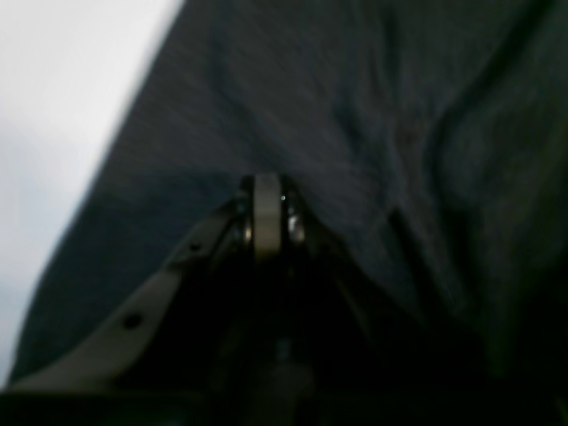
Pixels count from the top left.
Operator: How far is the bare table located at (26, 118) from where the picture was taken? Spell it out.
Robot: one hundred fifty millimetres
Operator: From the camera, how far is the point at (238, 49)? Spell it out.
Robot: one hundred forty-nine millimetres
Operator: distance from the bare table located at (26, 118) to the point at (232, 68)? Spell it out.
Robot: one hundred four millimetres
